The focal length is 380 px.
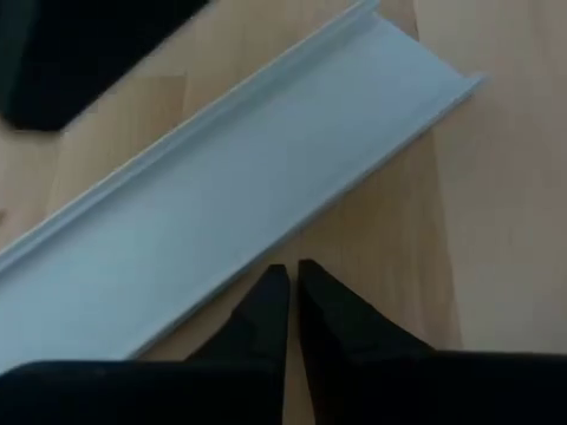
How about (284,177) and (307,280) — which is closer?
(307,280)

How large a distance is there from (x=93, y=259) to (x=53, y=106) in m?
0.057

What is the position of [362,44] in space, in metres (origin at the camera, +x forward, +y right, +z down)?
(0.133, 0.026, -0.057)

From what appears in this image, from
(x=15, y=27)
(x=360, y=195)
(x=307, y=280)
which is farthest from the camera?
(x=360, y=195)

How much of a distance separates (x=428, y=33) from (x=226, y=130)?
0.076m

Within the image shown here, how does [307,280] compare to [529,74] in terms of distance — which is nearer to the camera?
[307,280]

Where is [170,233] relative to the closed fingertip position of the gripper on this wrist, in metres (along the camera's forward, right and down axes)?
(0.000, -0.034, -0.014)

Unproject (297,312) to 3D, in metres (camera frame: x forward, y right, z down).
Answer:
(0.097, 0.003, 0.025)

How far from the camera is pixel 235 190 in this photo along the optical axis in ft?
0.375

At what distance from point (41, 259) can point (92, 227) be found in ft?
0.057

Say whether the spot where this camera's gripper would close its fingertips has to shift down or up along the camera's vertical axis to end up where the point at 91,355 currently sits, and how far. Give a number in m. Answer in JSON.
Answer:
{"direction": "down", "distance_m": 0.019}

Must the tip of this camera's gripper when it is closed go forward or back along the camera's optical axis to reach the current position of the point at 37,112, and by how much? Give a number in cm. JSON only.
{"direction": "back", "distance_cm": 4.7}

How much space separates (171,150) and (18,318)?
6.6cm

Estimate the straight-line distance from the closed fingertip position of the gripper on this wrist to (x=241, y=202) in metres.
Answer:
0.027

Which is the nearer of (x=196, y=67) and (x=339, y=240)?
(x=339, y=240)

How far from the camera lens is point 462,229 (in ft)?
0.355

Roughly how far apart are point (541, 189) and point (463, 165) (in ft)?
0.070

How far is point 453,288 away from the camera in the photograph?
10.3 cm

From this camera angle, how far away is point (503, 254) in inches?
4.16

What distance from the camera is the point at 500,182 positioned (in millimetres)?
113

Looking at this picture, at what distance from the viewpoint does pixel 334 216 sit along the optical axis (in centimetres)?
11.0

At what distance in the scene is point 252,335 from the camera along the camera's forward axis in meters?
0.064

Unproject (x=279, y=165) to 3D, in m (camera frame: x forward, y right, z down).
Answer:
(0.117, -0.002, -0.014)

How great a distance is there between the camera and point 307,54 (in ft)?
0.431

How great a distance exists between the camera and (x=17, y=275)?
4.18 inches

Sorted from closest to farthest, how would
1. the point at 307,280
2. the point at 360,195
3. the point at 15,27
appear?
the point at 15,27
the point at 307,280
the point at 360,195

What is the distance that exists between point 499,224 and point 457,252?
0.56 inches
